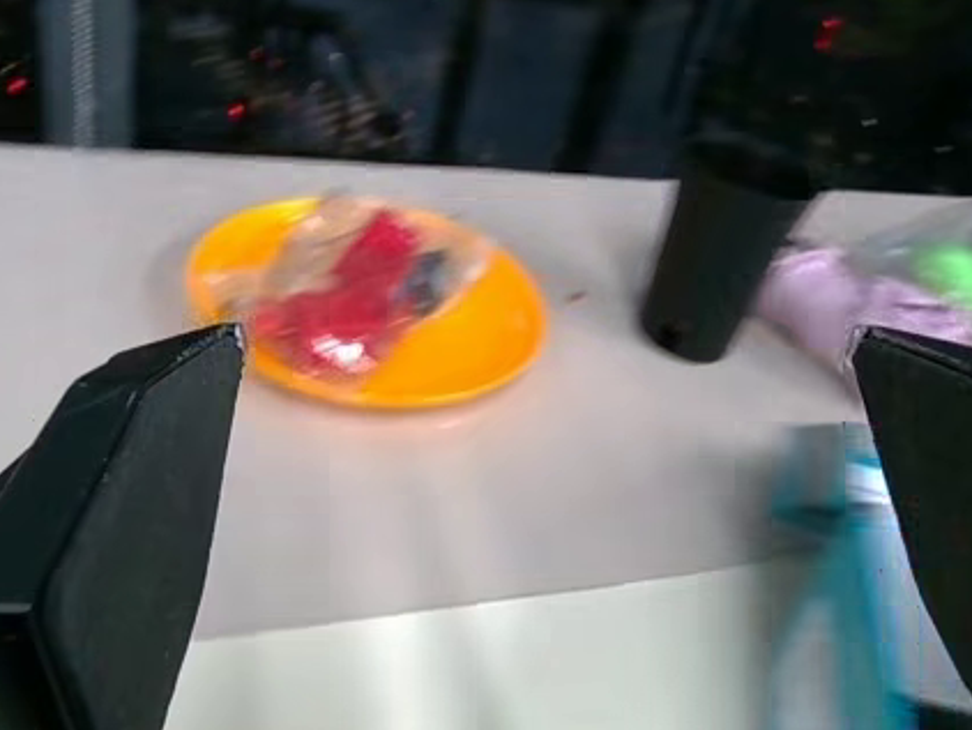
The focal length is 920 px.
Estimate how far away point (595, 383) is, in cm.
46.1
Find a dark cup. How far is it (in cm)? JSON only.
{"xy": [722, 254], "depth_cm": 45.6}
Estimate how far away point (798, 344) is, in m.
0.518
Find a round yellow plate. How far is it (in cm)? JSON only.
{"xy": [477, 346], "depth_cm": 44.6}
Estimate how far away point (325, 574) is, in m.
0.327
